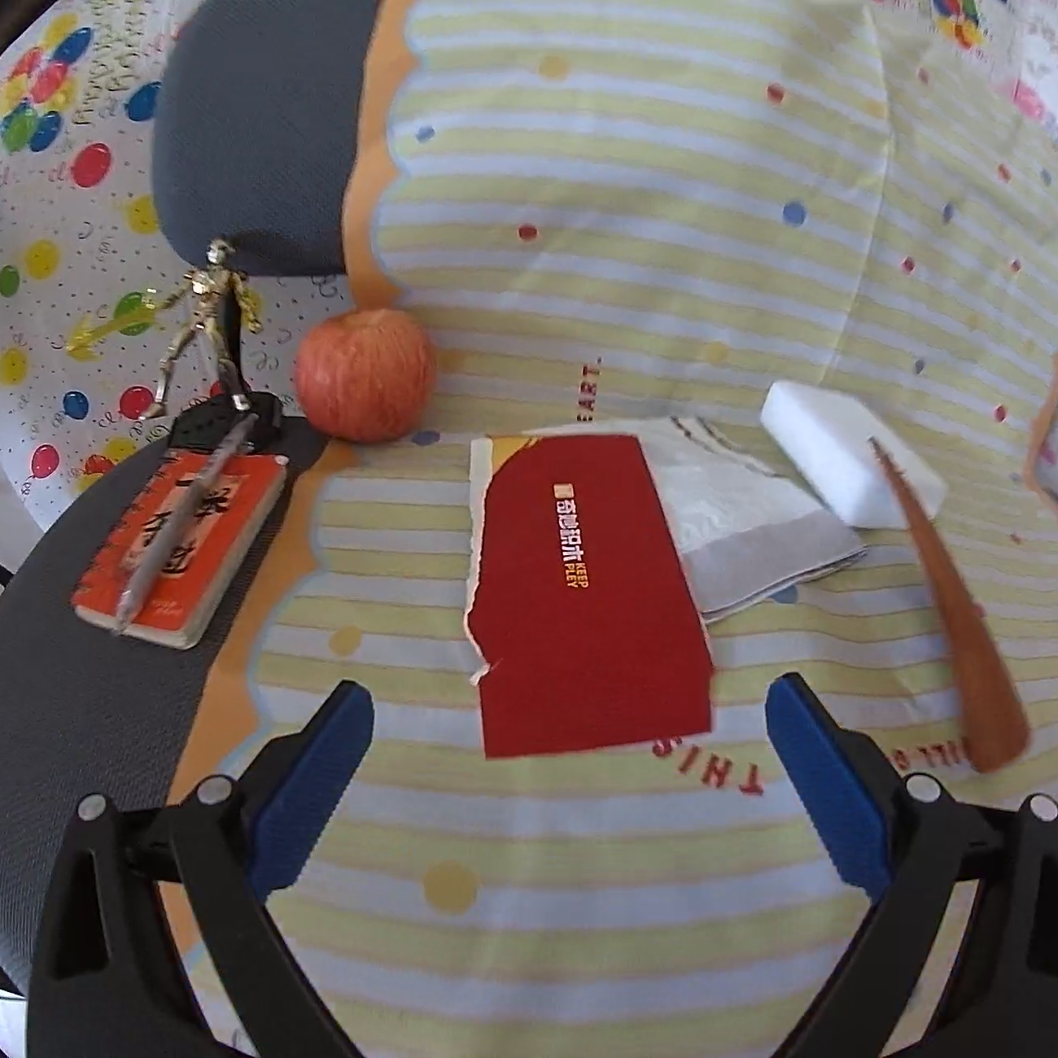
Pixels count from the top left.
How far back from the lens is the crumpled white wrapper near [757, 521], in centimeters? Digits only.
20.1

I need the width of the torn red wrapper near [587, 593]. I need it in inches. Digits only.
3.0

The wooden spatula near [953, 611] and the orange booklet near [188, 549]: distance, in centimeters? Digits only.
29.7

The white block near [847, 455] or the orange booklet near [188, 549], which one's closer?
orange booklet

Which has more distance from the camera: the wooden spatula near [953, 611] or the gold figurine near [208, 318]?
gold figurine

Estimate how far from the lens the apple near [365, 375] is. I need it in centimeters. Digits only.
20.7

